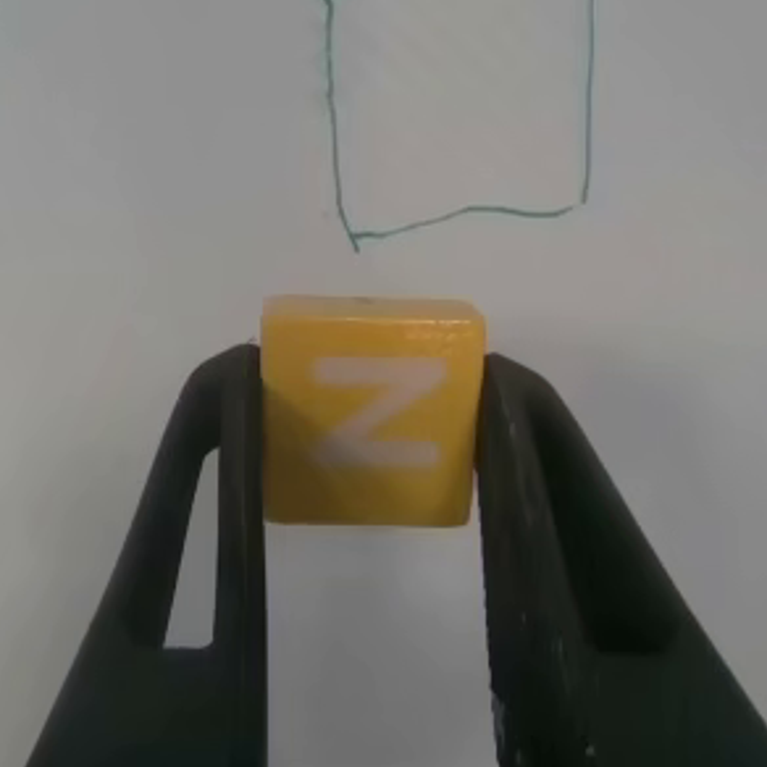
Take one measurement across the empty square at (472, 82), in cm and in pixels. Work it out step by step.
Real size ≈ 4.9 cm
Edges: (326, 102), (591, 66)
Size in the image = √((591 − 326)² + (102 − 66)²) = 267 px
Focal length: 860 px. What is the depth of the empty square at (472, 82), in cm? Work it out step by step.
Distance = focal length × real size / size in the image = 860 × 4.9 / 267 = 15.8 cm
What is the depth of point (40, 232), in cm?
16.3
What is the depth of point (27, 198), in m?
0.160
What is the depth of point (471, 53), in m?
0.154
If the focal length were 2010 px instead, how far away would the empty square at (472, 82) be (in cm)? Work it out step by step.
Distance = focal length × real size / size in the image = 2010 × 4.9 / 267 = 36.9 cm
